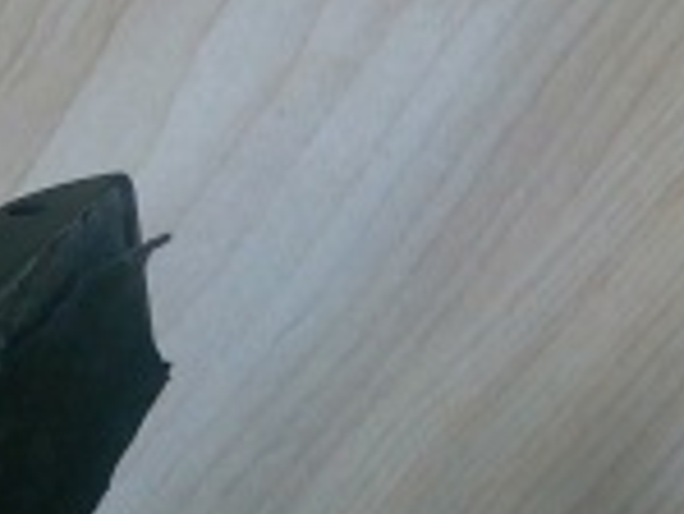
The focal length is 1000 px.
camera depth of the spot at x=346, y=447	15 cm
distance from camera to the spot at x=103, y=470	9 cm
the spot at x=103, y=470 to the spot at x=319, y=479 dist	6 cm
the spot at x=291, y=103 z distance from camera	17 cm
